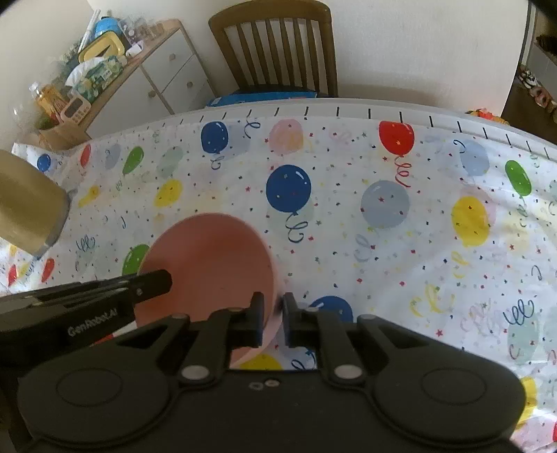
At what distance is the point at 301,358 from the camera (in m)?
0.179

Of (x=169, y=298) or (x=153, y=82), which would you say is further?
(x=153, y=82)

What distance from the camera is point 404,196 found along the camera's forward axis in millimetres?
212

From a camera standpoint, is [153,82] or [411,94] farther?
[411,94]

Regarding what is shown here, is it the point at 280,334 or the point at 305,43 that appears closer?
the point at 280,334

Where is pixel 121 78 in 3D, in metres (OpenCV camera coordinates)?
(-0.427, -0.446, 0.536)

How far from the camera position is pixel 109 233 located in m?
0.288

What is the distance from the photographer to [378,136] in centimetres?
24.1

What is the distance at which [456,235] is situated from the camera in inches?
7.26

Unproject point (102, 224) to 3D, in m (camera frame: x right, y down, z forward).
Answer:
(-0.235, -0.017, 0.300)

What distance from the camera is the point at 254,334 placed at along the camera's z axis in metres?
0.090

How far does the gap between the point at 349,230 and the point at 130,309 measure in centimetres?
17.5

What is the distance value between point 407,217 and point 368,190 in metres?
0.043

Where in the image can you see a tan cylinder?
[30,213]

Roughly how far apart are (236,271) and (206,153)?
0.182 m

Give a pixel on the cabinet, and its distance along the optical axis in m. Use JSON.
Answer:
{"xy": [164, 70], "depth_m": 0.677}

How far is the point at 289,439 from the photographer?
0.121ft

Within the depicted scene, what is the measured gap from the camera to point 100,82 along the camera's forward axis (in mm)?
503

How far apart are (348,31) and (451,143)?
0.744 meters
